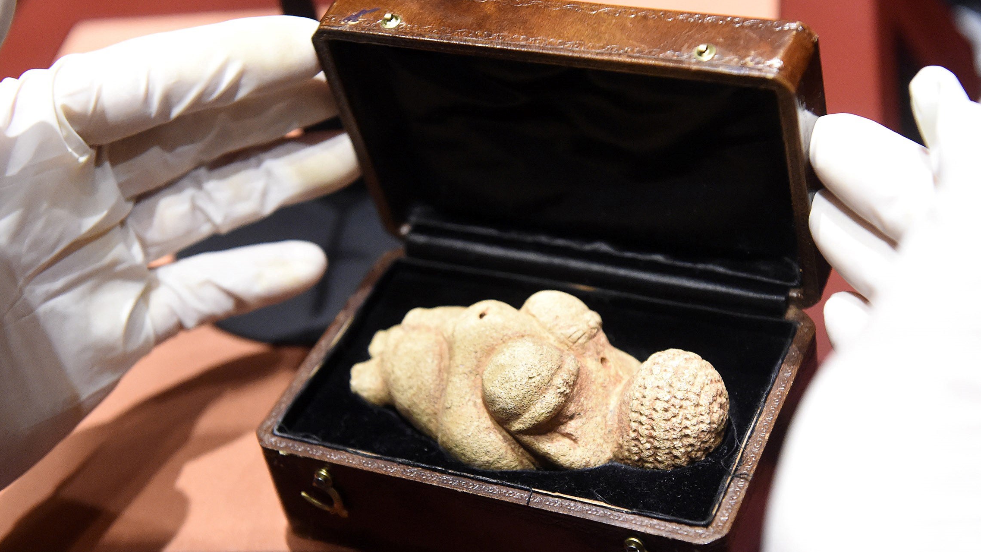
Do you think the surface at (794, 490) or the stone figurine is closer to the camera?
Answer:
surface at (794, 490)
Looking at this photo, is the surface at (742, 49) farther from the camera than the surface at (263, 171)? Reply YES or NO.
Answer:
NO
Depth-wise, the open case lid or the surface at (204, 392): which comes first?
Answer:
open case lid
